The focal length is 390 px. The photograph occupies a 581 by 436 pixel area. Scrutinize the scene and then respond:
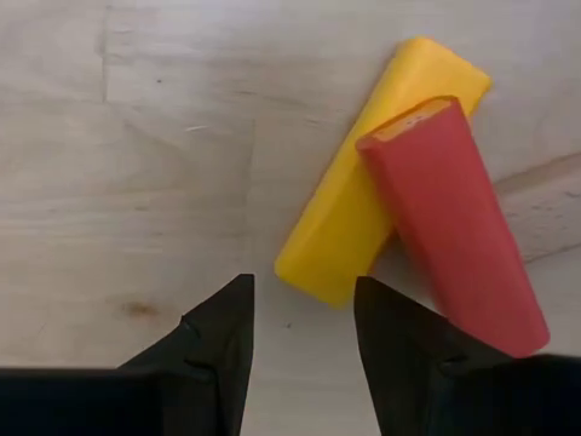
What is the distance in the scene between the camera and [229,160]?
0.117 m

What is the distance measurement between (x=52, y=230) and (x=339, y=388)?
0.115 meters

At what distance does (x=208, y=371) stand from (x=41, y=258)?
93mm

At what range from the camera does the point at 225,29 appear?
0.105m

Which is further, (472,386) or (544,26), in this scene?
(544,26)

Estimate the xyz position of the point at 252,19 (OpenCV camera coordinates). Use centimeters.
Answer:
(-1.0, -5.3, 10.5)

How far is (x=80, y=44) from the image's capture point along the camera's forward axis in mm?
103

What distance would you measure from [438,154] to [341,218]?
3.0 centimetres

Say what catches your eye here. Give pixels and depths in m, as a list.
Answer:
- yellow block [369,170]: 0.100 m
- red block [454,230]: 0.101 m

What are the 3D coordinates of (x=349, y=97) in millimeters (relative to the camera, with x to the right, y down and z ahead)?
(17, -34, 113)

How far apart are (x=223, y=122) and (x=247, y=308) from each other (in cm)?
5.5

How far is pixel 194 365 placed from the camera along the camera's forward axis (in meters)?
0.062

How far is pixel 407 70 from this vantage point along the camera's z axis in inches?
4.00

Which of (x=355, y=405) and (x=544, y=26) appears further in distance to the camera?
(x=355, y=405)

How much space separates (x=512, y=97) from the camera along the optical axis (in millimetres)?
117

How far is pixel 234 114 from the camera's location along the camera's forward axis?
0.370 feet

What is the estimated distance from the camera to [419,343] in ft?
0.232

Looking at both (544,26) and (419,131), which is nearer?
(419,131)
